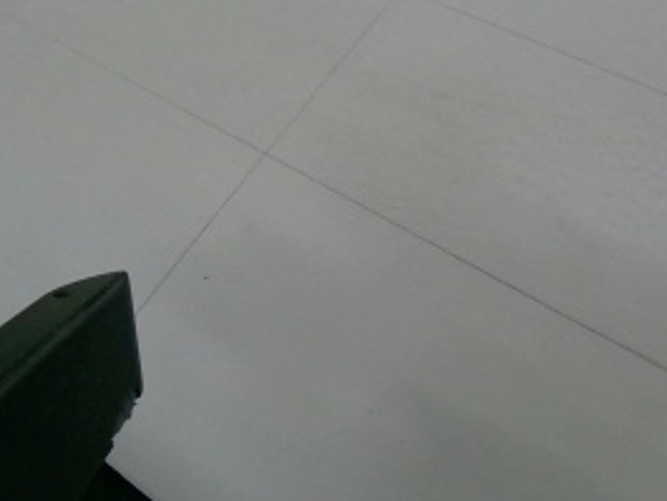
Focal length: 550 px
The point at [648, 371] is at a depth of 15.5 cm.
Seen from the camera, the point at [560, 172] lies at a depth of 18.3 cm.
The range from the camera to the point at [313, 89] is 20.8 cm.
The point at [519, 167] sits 18.6 cm from the camera.
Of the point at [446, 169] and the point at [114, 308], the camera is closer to the point at [114, 308].
